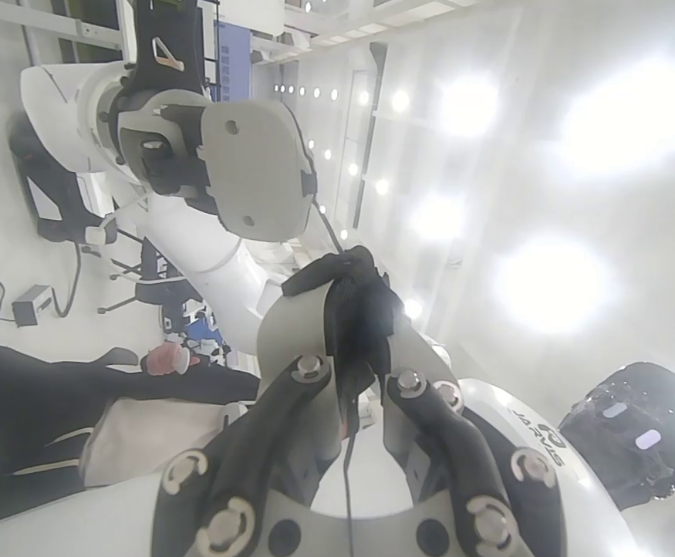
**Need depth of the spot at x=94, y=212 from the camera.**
200.3 cm.

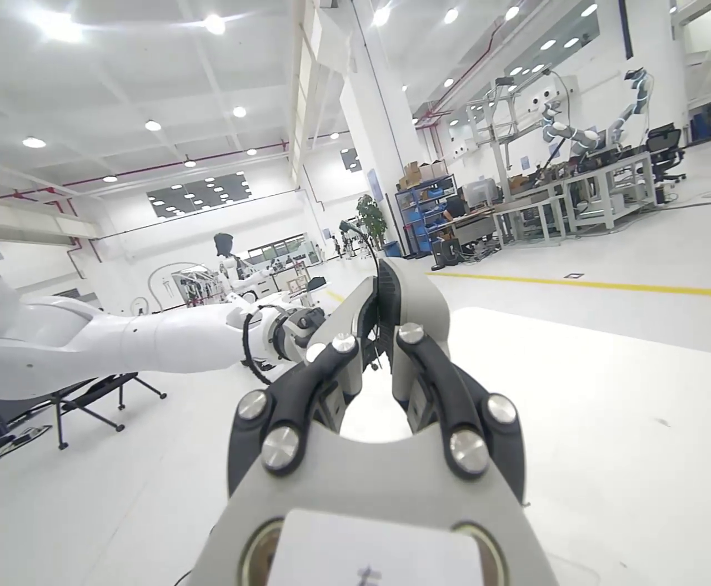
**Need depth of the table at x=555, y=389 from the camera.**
40.3 cm.

